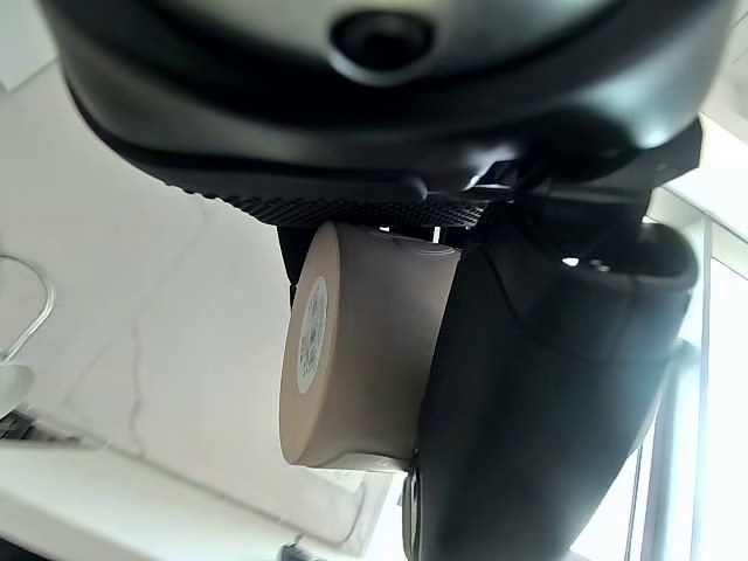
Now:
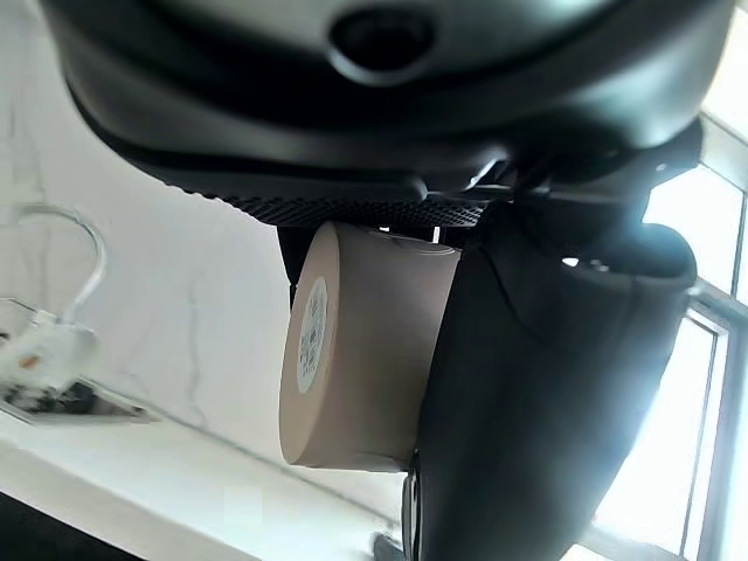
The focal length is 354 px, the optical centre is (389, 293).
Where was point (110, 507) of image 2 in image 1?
[27, 513]
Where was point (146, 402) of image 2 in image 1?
[85, 432]
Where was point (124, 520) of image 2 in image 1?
[38, 523]
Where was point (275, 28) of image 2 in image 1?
on the gripper
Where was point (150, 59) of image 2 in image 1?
on the gripper
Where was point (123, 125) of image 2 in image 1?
on the gripper
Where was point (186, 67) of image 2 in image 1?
on the gripper
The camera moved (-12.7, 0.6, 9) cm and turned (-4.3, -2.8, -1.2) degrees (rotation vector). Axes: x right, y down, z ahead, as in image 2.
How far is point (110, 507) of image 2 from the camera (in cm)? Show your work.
In image 1: (27, 513)
Lens distortion: too large to triangulate
Depth by eye ≈ 33.1 cm
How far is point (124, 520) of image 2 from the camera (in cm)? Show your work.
In image 1: (38, 523)
Lens distortion: too large to triangulate
Depth by eye ≈ 32.9 cm
